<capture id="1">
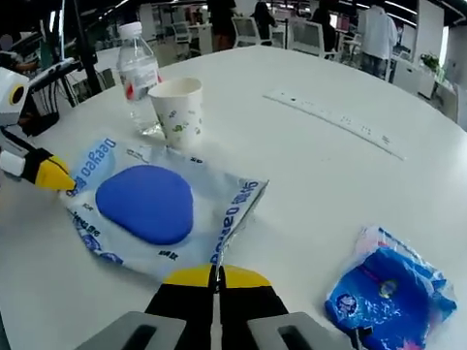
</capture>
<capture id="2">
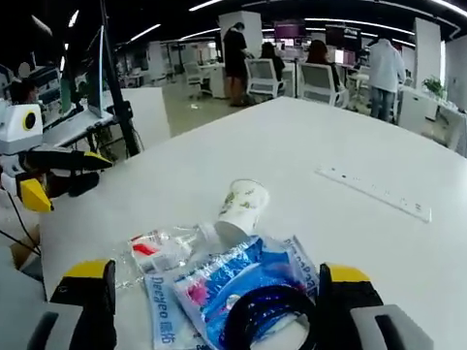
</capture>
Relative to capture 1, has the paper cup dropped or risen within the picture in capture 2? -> dropped
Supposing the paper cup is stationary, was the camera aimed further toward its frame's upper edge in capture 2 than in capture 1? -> yes
